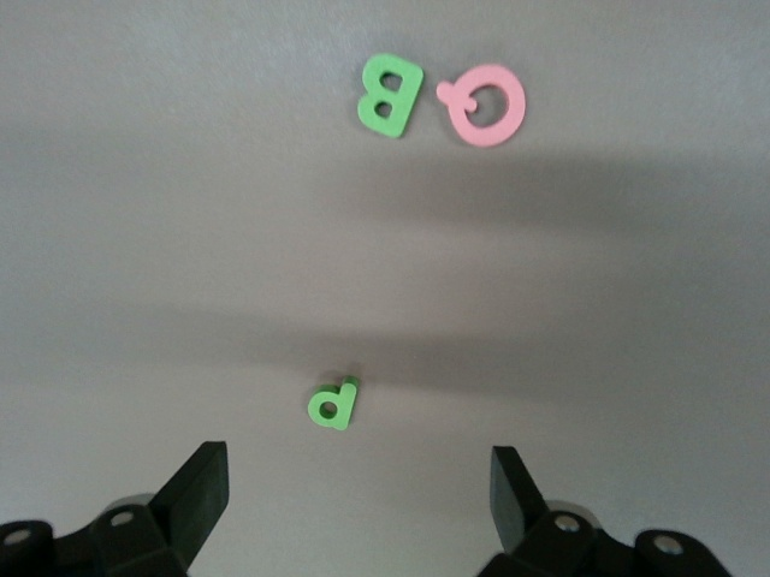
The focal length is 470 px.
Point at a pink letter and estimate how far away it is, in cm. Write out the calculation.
Pixel: (455, 96)
Edges: (452, 122), (521, 87)
Apparent size = sqrt((521 - 452)^2 + (122 - 87)^2) = 77 px
Physical size: about 3.2 cm
Depth = focal length * physical size / apparent size = 470 * 3.2 / 77 = 19.5 cm
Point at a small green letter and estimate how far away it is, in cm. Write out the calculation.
Pixel: (383, 65)
Edges: (373, 129), (399, 58)
Apparent size = sqrt((399 - 373)^2 + (129 - 58)^2) = 76 px
Physical size: about 3.1 cm
Depth = focal length * physical size / apparent size = 470 * 3.1 / 76 = 19.2 cm
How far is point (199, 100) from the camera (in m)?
0.21
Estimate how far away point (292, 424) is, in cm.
27.7
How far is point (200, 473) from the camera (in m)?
0.13
